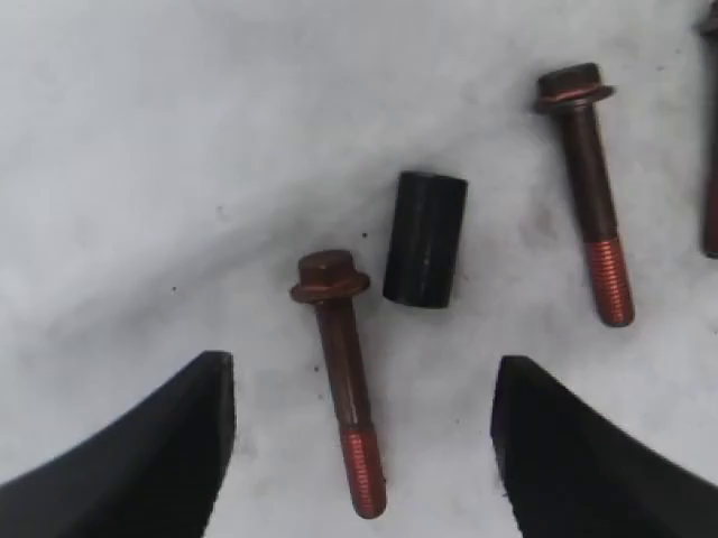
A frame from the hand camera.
What's the range from the camera to pixel <650, 354>?
Answer: Estimated at 169 mm.
Pixel <143, 353> is how far from the camera?
Answer: Maybe 141 mm.
What's the distance to pixel <252, 485> from the camera position?
Answer: About 151 mm from the camera.
Could you estimate how far pixel <684, 214> is from the camera?
Answer: Around 166 mm.
Please determine whether pixel <671, 360> is closer to the camera than pixel <331, 95>.
Answer: No
What's the 3D distance pixel <684, 214> to pixel <143, 353>?
Answer: Close to 158 mm.
How far is pixel <650, 354> away from pixel <331, 95>?
Answer: Around 122 mm.
Please report the distance between the lens and pixel <398, 441>.
Answer: Somewhere near 157 mm.
